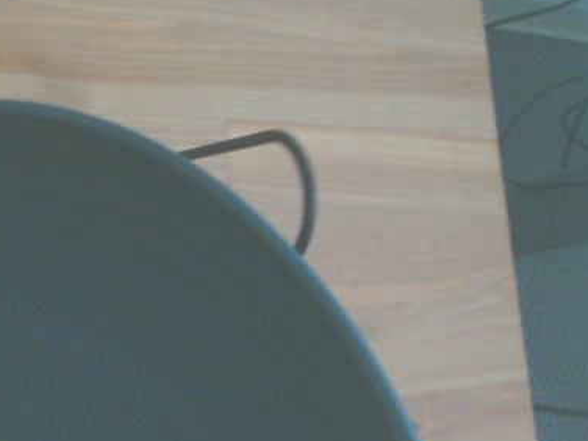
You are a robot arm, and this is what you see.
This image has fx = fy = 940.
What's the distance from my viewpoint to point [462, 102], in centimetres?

~55.0 cm

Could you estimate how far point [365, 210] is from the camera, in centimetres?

~49.5 cm

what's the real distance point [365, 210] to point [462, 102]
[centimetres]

~10.2 cm

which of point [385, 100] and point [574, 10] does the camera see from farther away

point [574, 10]

